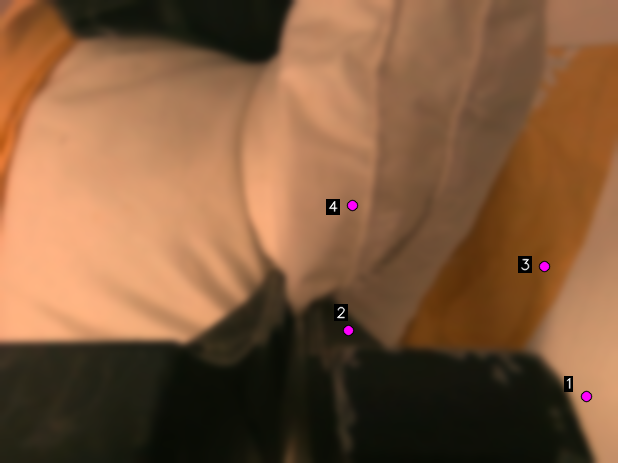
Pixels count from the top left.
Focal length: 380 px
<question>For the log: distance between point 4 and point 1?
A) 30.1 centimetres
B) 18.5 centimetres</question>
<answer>A</answer>
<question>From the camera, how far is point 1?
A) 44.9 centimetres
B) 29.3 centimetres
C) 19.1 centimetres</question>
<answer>B</answer>
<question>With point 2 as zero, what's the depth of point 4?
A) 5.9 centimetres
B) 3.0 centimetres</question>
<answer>B</answer>
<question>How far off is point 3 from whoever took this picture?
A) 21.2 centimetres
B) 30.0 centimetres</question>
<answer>B</answer>
